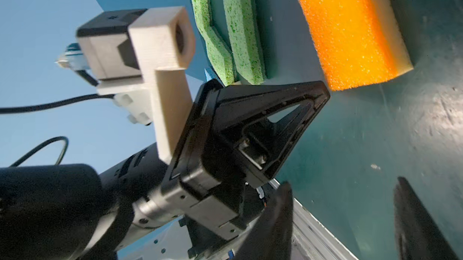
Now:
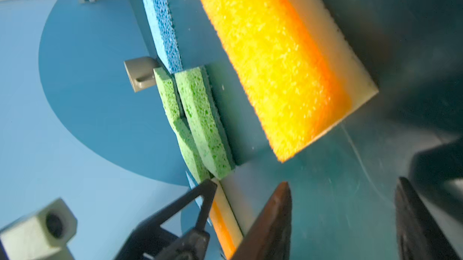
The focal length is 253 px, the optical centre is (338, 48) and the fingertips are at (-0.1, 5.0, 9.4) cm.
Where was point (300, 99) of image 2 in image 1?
[363, 60]
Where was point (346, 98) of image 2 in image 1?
[393, 68]
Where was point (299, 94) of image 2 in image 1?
[363, 57]
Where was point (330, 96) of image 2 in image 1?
[386, 65]
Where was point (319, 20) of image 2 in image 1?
[386, 14]
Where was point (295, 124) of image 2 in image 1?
[352, 73]
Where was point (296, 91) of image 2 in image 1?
[361, 55]
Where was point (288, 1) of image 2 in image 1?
out of view
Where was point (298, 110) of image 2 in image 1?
[357, 65]
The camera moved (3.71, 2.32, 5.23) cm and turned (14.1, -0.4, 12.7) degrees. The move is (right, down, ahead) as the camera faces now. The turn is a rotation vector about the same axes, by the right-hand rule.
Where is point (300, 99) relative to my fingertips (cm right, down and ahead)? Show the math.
Same point in image 1: (363, 60)
Lens distortion: small
With the camera's turn undone = (363, 60) rotated by (-14.1, 0.4, -12.7) degrees = (375, 118)
Shift in x = 375 - 300 = 75 px
Pixels from centre = 375 - 338 = 37 px
Depth = (focal length × move right - pixels from centre × move ahead) / shift = (253 × 3.71 - 37 × 5.23) / 75 = (938.63 - 193.51) / 75 = 745.12 / 75 = 9.9 cm
Right of the camera = (x - centre x) × depth / focal length = (300 - 338) × 9.9 / 253 = -1.5 cm
Down from the camera = (y - centre y) × depth / focal length = (99 - 48) × 9.9 / 253 = 2.0 cm
Offset = (right, down, depth) - fingertips = (-1.5, 2.0, 9.9) - (-0.1, 5.0, 9.4) = (-1.4, -3.0, 0.5) cm
Would closing now pinch that exact spot? no
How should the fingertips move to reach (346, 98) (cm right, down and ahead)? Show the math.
Same point in image 1: (393, 68)
Lens distortion: small
With the camera's turn undone = (393, 68) rotated by (-14.1, 0.4, -12.7) degrees = (408, 119)
Shift in x = 408 - 346 = 62 px
Pixels from centre = 408 - 338 = 70 px
Depth = (focal length × move right - pixels from centre × move ahead) / shift = (253 × 3.71 - 70 × 5.23) / 62 = (938.63 - 366.1) / 62 = 572.53 / 62 = 9.2 cm
Right of the camera = (x - centre x) × depth / focal length = (346 - 338) × 9.2 / 253 = 0.3 cm
Down from the camera = (y - centre y) × depth / focal length = (98 - 48) × 9.2 / 253 = 1.8 cm
Offset = (right, down, depth) - fingertips = (0.3, 1.8, 9.2) - (-0.1, 5.0, 9.4) = (0.4, -3.2, -0.2) cm
Would closing now pinch that exact spot? no
